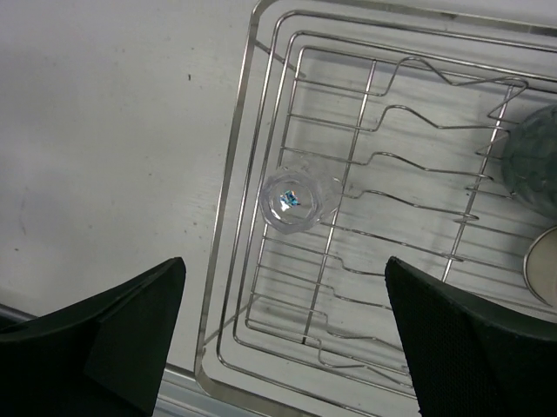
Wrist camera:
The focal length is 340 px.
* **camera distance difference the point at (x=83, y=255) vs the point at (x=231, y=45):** 8.7 cm.
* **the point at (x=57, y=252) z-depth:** 41.6 cm.
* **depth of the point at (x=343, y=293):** 35.7 cm.
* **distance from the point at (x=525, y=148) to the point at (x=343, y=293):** 20.6 cm.
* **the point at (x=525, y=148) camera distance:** 24.2 cm.
